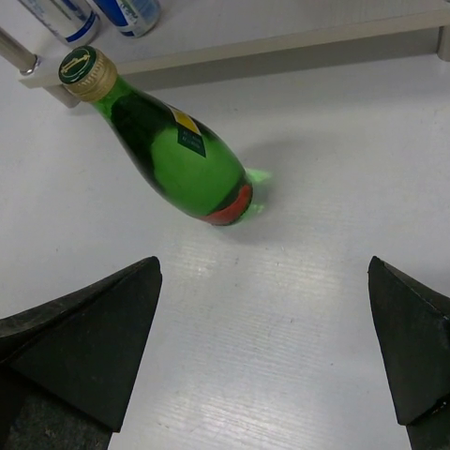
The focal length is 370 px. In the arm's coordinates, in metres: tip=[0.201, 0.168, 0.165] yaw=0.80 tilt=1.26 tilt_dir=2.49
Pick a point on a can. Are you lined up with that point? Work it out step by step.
Can: at (71, 19)
Spot straight below the gripper: (339, 314)
Offset right in the picture ~ -0.245 m
Offset up in the picture ~ 0.299 m
Picture right, in the arm's axes = (cos(yaw), sin(yaw)) = (cos(0.80), sin(0.80)) = (0.697, 0.717)
Picture up, in the arm's axes = (-sin(yaw), cos(yaw)) = (-0.717, 0.697)
Move = offset right * picture right + offset up * picture up = -0.245 * (0.697, 0.717) + 0.299 * (-0.717, 0.697) = (-0.385, 0.033) m
New position = tip + move = (0.201, 0.168) + (-0.385, 0.033) = (-0.184, 0.201) m
Distance to move = sqrt((-0.385)**2 + 0.033**2) = 0.386 m
Lined up (within 0.02 m)? 0.386 >= 0.02, so no
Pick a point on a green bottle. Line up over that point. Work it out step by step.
Green bottle: at (179, 155)
Spot straight below the gripper: (339, 314)
Offset right in the picture ~ -0.082 m
Offset up in the picture ~ 0.096 m
Picture right, in the arm's axes = (cos(yaw), sin(yaw)) = (cos(0.80), sin(0.80)) = (0.697, 0.717)
Picture up, in the arm's axes = (-sin(yaw), cos(yaw)) = (-0.717, 0.697)
Move = offset right * picture right + offset up * picture up = -0.082 * (0.697, 0.717) + 0.096 * (-0.717, 0.697) = (-0.126, 0.008) m
New position = tip + move = (0.201, 0.168) + (-0.126, 0.008) = (0.075, 0.176) m
Distance to move = sqrt((-0.126)**2 + 0.008**2) = 0.126 m
Lined up before the move (within 0.02 m)? 0.126 >= 0.02, so no
